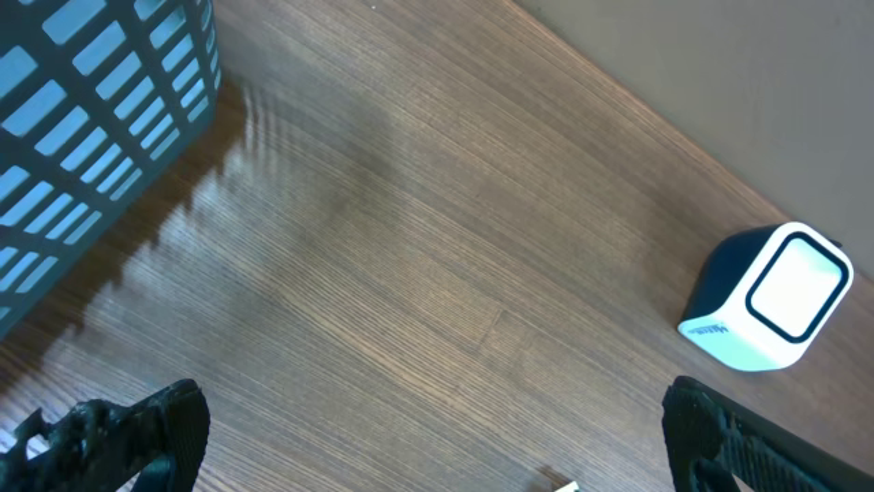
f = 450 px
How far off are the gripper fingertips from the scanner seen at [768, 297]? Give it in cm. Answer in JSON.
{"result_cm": 40.3}
